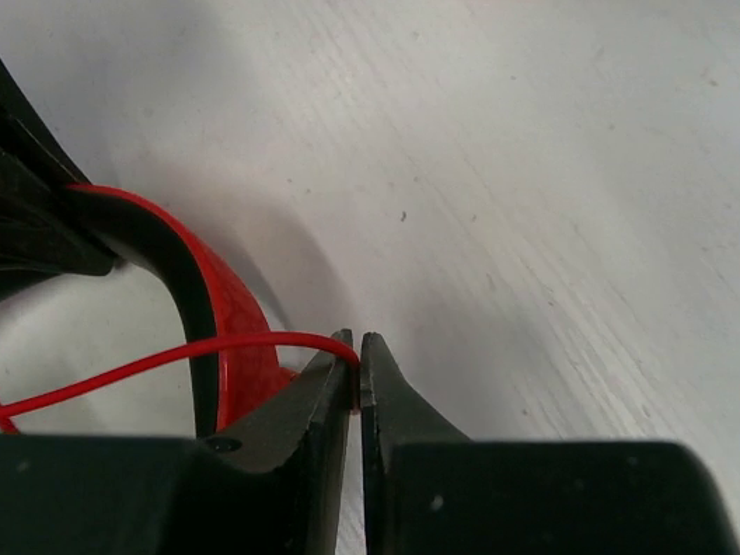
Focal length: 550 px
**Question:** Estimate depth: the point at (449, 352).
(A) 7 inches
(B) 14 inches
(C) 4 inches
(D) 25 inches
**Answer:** A

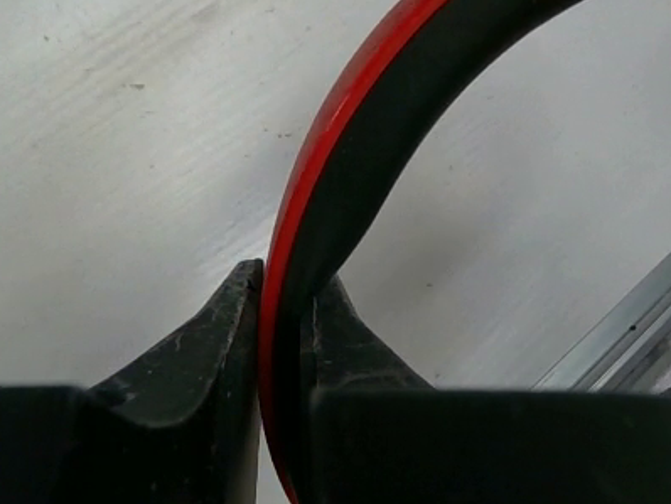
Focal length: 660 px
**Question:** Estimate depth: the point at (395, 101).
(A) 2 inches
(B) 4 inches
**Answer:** B

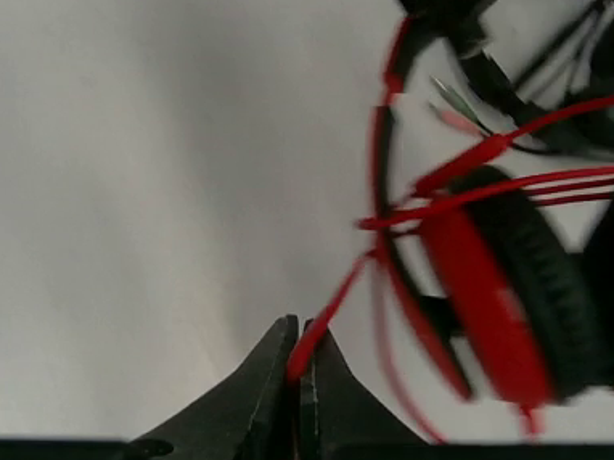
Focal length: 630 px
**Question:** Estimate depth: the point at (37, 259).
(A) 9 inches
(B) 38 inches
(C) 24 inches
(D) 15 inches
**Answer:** D

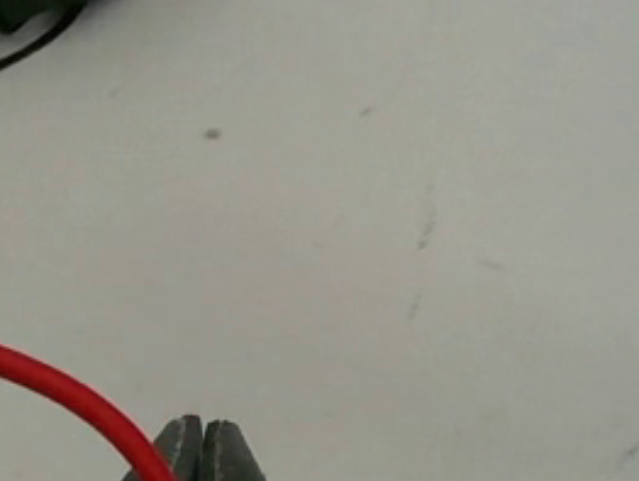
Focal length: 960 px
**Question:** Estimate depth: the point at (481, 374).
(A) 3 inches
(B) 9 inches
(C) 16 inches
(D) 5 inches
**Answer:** C

